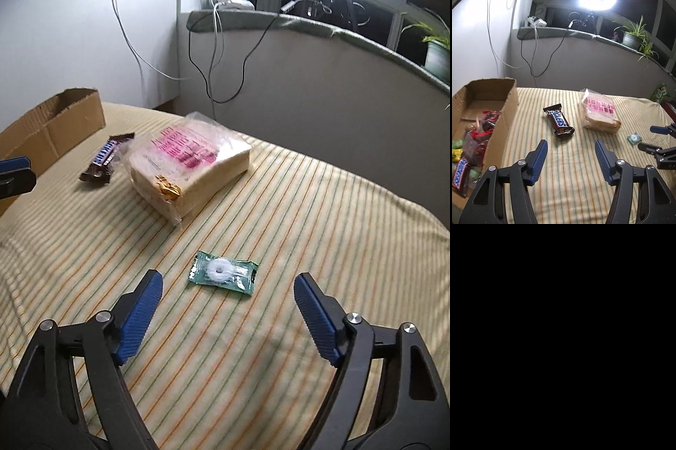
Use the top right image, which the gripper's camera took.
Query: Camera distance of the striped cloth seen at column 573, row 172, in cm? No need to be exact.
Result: 15 centimeters
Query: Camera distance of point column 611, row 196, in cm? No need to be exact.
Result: 12 centimeters
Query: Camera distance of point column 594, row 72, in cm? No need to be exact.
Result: 61 centimeters
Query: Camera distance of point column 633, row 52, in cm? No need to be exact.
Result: 50 centimeters
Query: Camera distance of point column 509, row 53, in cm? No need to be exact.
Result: 50 centimeters
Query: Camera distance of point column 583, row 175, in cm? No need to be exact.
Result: 15 centimeters
